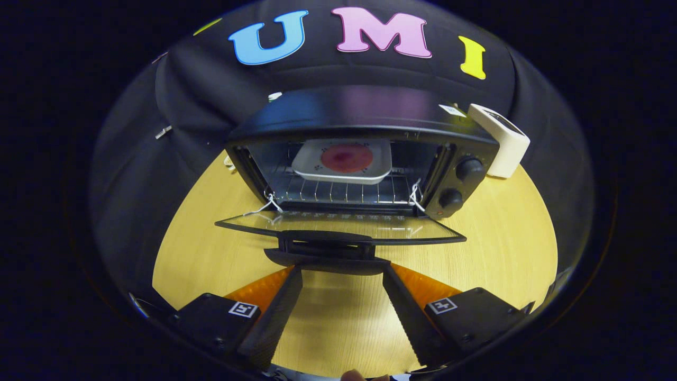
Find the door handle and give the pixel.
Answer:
(326, 254)

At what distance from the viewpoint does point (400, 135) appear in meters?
0.135

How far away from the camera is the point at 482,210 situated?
0.825ft

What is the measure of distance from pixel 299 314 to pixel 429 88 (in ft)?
2.836

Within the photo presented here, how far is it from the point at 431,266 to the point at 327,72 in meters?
0.730

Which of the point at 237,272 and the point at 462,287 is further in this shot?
the point at 237,272

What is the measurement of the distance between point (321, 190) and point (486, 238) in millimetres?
293

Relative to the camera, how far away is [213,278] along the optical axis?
0.215 meters

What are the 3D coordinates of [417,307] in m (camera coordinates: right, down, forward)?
(0.041, 0.071, 0.072)

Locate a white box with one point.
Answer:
(505, 138)

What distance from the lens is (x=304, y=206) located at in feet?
0.812

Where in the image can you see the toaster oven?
(365,153)

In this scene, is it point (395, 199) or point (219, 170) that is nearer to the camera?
point (395, 199)

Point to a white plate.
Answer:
(307, 168)

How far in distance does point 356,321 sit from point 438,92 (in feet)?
2.785

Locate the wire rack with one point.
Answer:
(338, 191)

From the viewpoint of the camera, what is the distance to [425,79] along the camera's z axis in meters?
0.468

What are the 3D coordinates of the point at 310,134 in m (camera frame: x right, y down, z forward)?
(-0.029, -0.064, 0.143)

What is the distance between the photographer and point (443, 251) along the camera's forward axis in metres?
0.218

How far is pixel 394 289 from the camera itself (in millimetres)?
108

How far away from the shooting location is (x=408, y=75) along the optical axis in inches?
18.46

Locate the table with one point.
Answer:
(502, 248)
